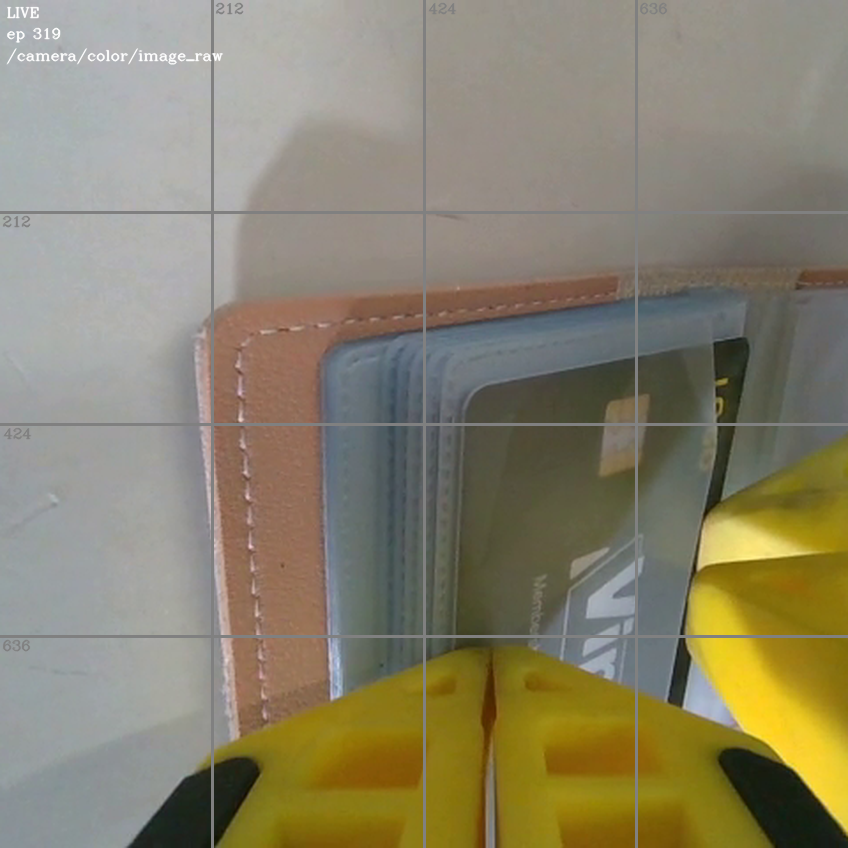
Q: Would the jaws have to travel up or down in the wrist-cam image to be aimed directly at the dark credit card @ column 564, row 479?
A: The answer is up.
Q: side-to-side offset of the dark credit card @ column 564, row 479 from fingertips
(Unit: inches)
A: It comes to 0.4 inches right.
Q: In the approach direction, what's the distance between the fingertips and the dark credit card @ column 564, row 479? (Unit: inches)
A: Close to 0.4 inches.
